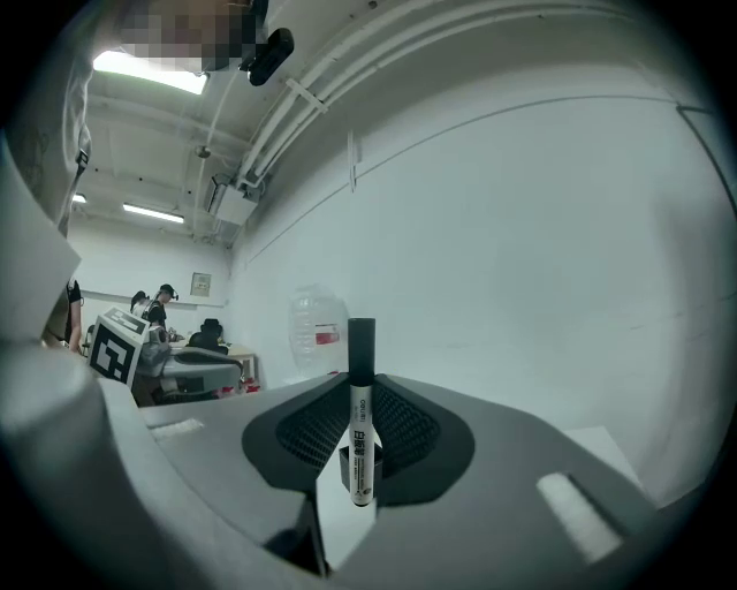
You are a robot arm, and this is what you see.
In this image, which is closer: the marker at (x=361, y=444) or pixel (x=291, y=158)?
The marker at (x=361, y=444).
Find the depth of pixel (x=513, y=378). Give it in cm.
Approx. 46.2cm.
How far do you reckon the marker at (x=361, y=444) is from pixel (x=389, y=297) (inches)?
Approx. 28.5in.
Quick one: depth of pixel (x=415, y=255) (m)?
Approx. 0.744m.
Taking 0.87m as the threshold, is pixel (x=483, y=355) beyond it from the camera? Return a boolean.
False
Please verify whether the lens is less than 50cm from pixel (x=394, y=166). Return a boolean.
False
